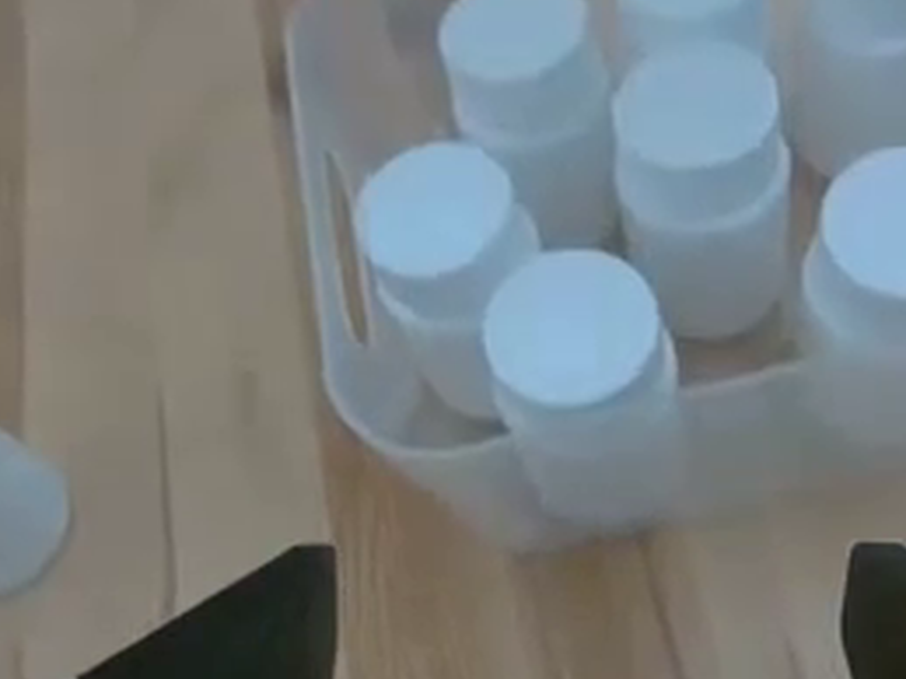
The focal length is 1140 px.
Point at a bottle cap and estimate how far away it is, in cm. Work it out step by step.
Location: (571, 320)
Edge pixels: (488, 349), (654, 308)
Size in the image = sqrt((654 - 488)^2 + (349 - 308)^2) = 171 px
Actual size ≈ 3.4 cm
Depth = focal length * actual size / size in the image = 1140 * 3.4 / 171 = 22.7 cm
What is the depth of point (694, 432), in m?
0.229
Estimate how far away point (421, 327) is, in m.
0.256
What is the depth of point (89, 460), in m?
0.326
